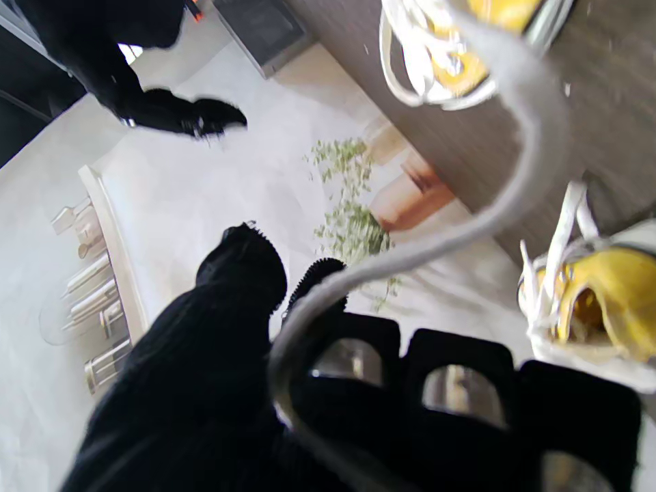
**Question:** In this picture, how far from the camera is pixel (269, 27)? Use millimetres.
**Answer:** About 715 millimeters.

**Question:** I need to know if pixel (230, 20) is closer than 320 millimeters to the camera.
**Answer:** No

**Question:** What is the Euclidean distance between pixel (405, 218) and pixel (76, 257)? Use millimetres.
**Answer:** Straight line: 605 millimeters.

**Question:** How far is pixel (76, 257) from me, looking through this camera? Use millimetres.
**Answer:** Close to 697 millimeters.

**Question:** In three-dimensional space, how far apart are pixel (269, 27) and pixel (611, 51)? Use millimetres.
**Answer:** They're about 683 millimeters apart.

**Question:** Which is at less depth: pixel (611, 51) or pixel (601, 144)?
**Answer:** That would be pixel (611, 51).

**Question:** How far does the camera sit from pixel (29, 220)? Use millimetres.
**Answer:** Roughly 760 millimeters from the viewpoint.

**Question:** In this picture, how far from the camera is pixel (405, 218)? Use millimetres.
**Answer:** Maybe 525 millimeters.

